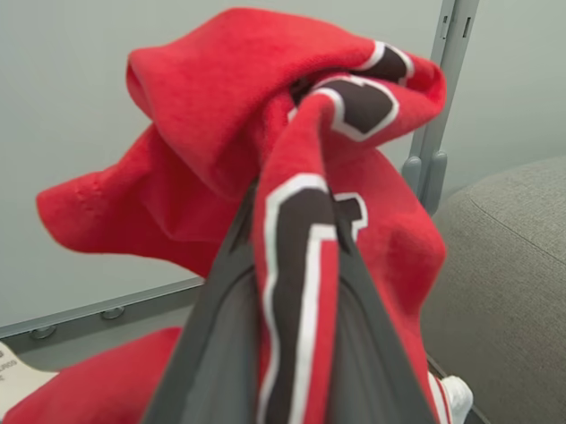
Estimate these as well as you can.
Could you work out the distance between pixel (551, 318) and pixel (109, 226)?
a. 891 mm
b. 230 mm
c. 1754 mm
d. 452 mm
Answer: d
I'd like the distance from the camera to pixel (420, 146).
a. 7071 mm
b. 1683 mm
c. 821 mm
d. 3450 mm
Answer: c
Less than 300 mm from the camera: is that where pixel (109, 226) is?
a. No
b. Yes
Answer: b
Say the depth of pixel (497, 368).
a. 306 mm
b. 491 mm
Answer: b
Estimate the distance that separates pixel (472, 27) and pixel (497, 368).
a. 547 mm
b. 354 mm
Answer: a
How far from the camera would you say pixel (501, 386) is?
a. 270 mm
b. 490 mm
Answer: b
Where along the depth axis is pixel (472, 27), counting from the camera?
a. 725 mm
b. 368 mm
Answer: a
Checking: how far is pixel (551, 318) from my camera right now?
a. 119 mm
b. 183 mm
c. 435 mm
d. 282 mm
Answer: c
